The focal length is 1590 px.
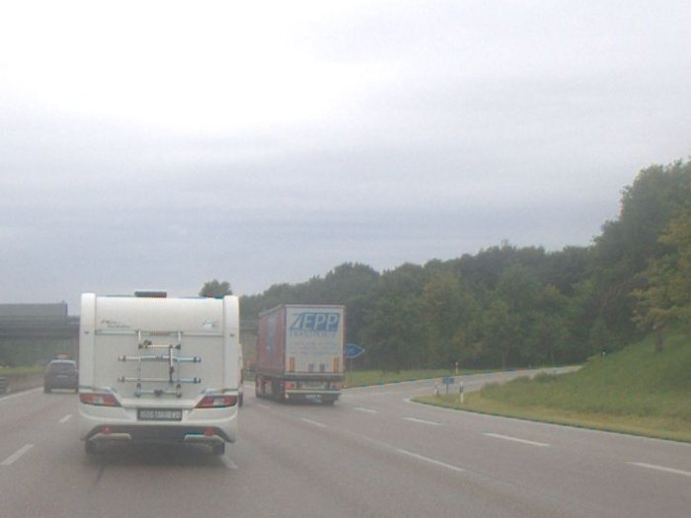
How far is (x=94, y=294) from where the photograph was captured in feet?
75.4

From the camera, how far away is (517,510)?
57.2 ft

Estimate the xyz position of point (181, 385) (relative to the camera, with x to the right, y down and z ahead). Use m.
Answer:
(-2.38, 1.74, 22.93)

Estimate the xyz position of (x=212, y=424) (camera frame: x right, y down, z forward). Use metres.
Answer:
(-1.91, 2.28, 22.87)

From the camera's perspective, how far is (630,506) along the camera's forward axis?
59.3 feet

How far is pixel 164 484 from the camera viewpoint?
19834mm

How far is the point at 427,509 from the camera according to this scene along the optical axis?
57.0 feet

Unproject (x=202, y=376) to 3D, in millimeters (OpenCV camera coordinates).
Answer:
(-2064, 1624, 22991)

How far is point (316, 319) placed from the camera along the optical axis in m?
65.0

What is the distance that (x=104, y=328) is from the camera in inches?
898

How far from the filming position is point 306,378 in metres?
65.1

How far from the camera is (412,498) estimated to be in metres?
18.8
